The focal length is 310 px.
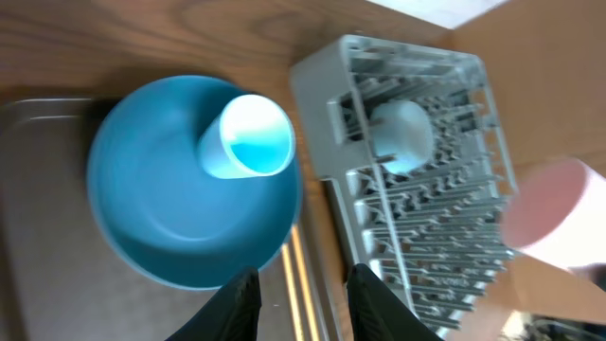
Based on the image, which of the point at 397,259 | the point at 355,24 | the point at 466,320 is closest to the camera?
the point at 397,259

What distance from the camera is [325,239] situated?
1.411 feet

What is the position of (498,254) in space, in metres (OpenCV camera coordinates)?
(0.410, 0.176, 0.646)

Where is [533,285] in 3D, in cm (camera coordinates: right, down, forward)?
(60.8, 30.4, 81.1)

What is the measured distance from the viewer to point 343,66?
0.37 meters

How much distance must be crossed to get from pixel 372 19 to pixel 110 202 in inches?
22.50

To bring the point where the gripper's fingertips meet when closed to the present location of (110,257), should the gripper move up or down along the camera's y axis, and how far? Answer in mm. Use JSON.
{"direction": "down", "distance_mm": 41}

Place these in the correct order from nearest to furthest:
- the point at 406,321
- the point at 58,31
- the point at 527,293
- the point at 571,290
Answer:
the point at 406,321 → the point at 58,31 → the point at 571,290 → the point at 527,293

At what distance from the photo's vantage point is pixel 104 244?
0.27 metres

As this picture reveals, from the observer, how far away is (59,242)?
0.25m

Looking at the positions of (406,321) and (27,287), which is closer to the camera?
(406,321)

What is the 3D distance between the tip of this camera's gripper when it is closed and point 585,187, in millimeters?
219

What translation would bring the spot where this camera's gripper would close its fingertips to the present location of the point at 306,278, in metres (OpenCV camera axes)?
(0.002, 0.102, 0.296)

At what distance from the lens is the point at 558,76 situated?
2.334ft

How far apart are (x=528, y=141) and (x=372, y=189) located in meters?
0.62

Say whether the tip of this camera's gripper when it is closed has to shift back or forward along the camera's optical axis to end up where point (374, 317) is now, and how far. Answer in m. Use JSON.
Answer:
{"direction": "back", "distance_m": 0.029}

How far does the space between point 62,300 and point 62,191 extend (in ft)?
0.28

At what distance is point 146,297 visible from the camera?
278mm

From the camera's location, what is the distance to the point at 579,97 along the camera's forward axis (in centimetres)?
69.0

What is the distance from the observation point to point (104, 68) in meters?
0.29

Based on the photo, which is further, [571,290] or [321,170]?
[571,290]

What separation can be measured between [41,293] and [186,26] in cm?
29.5

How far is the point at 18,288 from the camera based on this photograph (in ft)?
0.74

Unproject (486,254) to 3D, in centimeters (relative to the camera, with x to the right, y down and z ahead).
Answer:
(37.9, 17.4, 63.9)

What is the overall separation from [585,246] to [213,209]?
315mm

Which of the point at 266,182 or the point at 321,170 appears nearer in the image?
the point at 266,182
